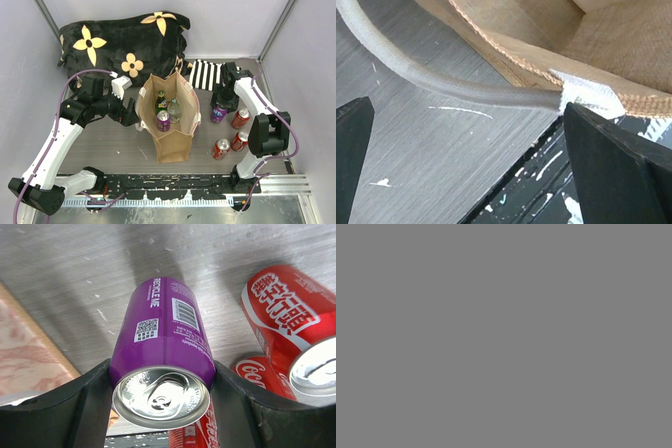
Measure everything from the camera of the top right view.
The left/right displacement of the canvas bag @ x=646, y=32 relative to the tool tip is 13.7 centimetres right.
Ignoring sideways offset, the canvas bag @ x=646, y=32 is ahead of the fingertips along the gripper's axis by 10.7 centimetres.
